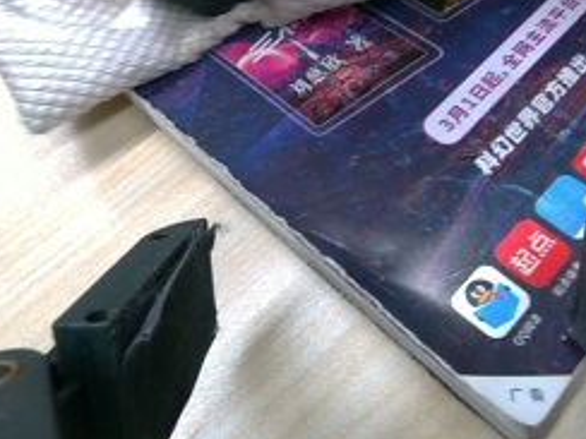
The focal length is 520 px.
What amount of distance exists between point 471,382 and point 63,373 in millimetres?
73

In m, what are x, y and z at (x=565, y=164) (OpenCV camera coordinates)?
(0.065, -0.013, 0.117)

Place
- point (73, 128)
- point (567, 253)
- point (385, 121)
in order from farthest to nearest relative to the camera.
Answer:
point (73, 128)
point (385, 121)
point (567, 253)

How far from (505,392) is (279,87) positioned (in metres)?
0.093

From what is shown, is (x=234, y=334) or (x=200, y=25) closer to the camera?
(x=234, y=334)

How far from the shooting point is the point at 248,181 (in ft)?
0.422

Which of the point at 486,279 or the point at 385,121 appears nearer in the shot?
the point at 486,279

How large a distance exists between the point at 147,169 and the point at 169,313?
0.252 feet

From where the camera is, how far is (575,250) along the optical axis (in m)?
0.109

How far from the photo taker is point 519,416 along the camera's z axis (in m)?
0.098

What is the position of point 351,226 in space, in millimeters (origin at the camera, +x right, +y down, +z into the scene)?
(14, 2, 118)

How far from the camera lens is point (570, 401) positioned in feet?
0.330

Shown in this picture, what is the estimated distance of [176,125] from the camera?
5.54 inches

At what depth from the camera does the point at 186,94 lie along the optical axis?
5.70 inches

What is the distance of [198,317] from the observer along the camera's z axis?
8.9 centimetres

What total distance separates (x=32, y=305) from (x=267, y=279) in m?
0.058

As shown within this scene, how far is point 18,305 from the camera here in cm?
13.6
